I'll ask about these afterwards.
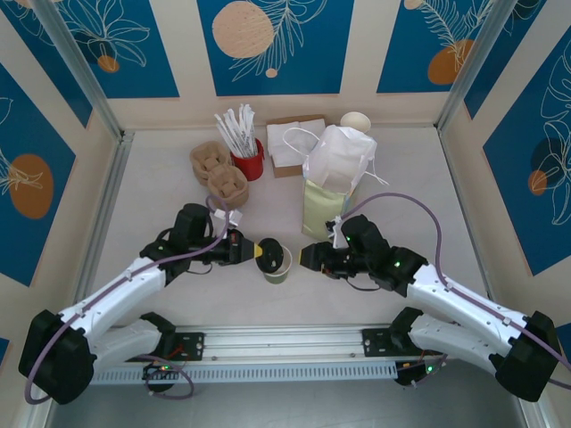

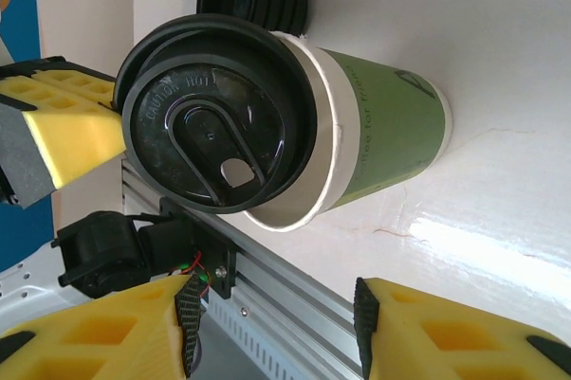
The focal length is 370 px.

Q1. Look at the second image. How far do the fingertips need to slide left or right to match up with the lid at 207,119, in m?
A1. left by 0.025 m

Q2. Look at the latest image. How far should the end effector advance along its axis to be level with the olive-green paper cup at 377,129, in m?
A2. 0.071 m

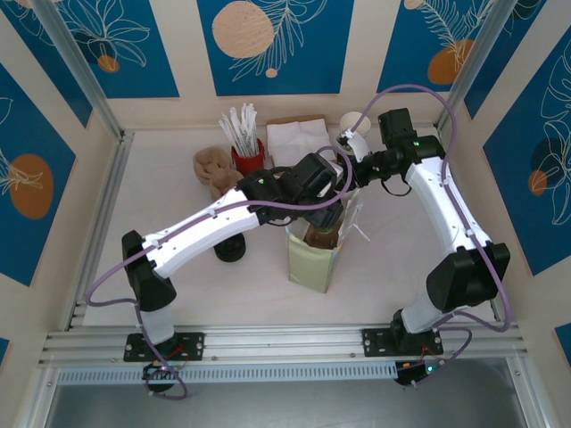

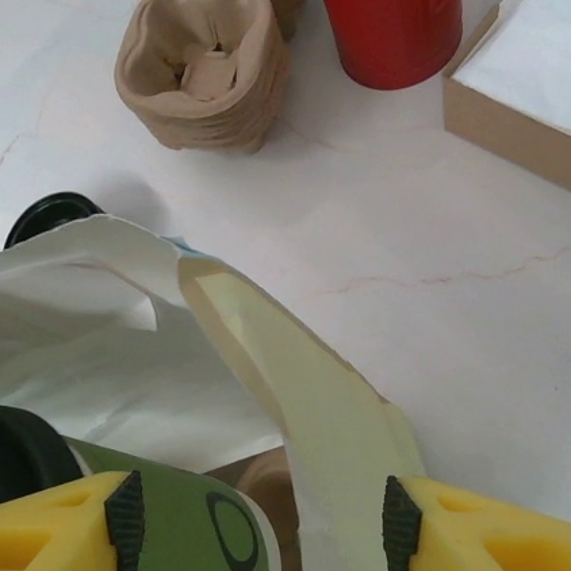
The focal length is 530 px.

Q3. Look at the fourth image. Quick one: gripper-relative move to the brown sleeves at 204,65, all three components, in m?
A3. left by 0.042 m / up by 0.057 m / forward by 0.361 m

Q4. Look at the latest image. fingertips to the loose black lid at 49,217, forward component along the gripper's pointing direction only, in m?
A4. 0.329 m

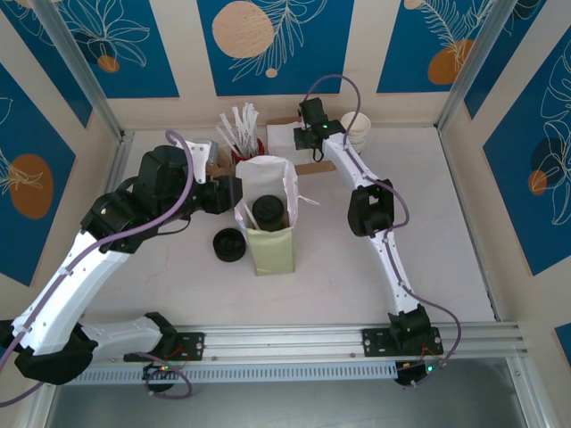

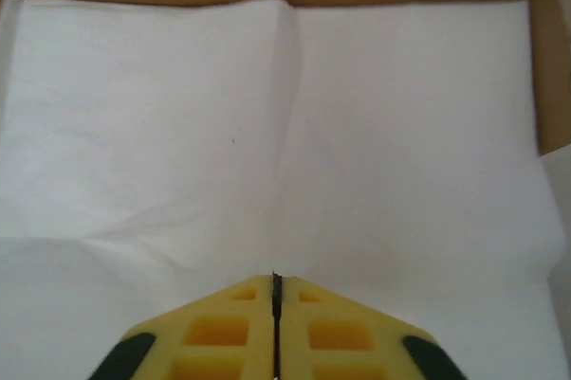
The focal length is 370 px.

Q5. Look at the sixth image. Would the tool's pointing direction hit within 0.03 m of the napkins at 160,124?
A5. no

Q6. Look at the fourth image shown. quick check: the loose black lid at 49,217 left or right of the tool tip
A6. left

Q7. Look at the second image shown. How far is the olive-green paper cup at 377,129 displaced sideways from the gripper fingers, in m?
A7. right by 0.040 m

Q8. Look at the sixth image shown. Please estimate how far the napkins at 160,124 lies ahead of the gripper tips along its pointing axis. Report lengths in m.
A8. 0.059 m

